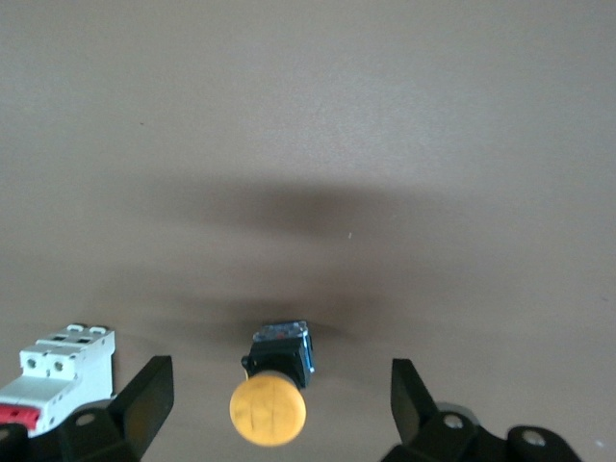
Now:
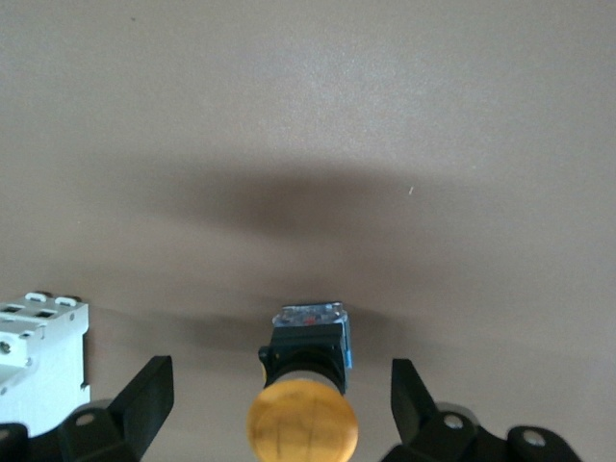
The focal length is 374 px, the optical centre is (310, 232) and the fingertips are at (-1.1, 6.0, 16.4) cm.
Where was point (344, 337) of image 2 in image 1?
[304, 347]
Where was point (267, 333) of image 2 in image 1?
[251, 346]
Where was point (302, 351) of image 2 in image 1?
[272, 358]
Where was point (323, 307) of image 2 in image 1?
[291, 325]
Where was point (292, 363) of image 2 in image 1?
[264, 366]
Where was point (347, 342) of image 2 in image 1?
[309, 349]
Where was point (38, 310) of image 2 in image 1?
[78, 338]
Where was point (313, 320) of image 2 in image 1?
[282, 335]
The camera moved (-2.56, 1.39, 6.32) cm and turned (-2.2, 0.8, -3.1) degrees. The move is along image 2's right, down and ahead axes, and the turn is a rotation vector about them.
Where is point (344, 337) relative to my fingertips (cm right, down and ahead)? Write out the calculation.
In image 1: (304, 347)
Lens distortion: small
Without the rotation = (304, 347) rotated by (2.2, -0.8, 3.1) degrees = (293, 331)
Disparity in x = 293 - 344 = -51 px
Pixels from centre = 293 - 310 = -17 px
Depth = (focal length × move right - pixels from centre × move ahead) / disparity = (374 × (-2.56) - (-17) × 6.32) / (-51) = (-957.44 - (-107.44)) / (-51) = -850 / (-51) = 16.7 cm
Right of the camera = (x - centre x) × depth / focal length = (344 - 310) × 16.7 / 374 = 1.5 cm
Down from the camera = (y - centre y) × depth / focal length = (337 - 232) × 16.7 / 374 = 4.7 cm
Offset = (right, down, depth) - fingertips = (1.5, 4.7, 16.7) - (-1.1, 6.0, 16.4) = (2.6, -1.3, 0.3) cm
Would closing now pinch that exact spot? maybe
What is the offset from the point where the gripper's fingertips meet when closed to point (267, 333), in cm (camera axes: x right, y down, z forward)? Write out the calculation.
In image 1: (251, 346)
Lens distortion: small
Without the rotation = (251, 346) rotated by (2.2, -0.8, 3.1) degrees = (241, 327)
Disparity in x = 241 - 267 = -26 px
Pixels from centre = 241 - 310 = -69 px
Depth = (focal length × move right - pixels from centre × move ahead) / disparity = (374 × (-2.56) - (-69) × 6.32) / (-26) = (-957.44 - (-436.08)) / (-26) = -521.36 / (-26) = 20.1 cm
Right of the camera = (x - centre x) × depth / focal length = (267 - 310) × 20.1 / 374 = -2.3 cm
Down from the camera = (y - centre y) × depth / focal length = (333 - 232) × 20.1 / 374 = 5.4 cm
Offset = (right, down, depth) - fingertips = (-2.3, 5.4, 20.1) - (-1.1, 6.0, 16.4) = (-1.2, -0.6, 3.7) cm
Would closing now pinch that exact spot? no
